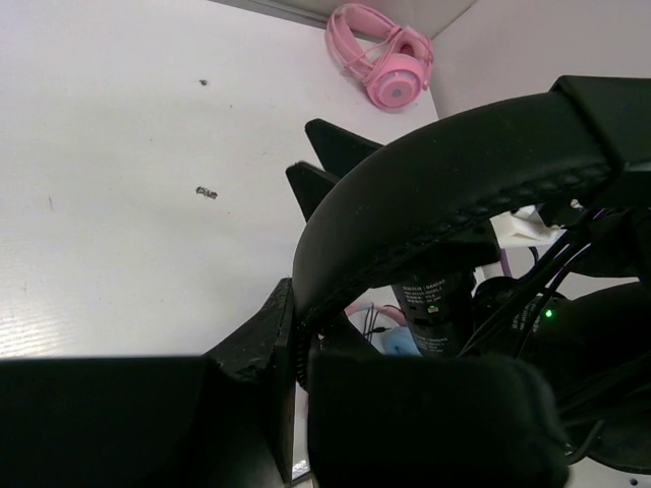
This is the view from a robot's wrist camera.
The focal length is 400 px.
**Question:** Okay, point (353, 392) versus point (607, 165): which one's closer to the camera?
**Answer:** It's point (353, 392).

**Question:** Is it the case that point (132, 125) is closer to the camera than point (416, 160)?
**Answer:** no

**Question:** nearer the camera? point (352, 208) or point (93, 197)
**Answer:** Point (352, 208) is closer.

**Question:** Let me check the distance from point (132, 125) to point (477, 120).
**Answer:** It comes to 514 millimeters.

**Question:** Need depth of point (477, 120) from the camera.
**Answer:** Its depth is about 78 millimeters.

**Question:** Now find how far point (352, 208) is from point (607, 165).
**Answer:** Looks like 47 millimeters.

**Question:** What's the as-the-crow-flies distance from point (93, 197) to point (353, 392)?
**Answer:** approx 500 millimeters

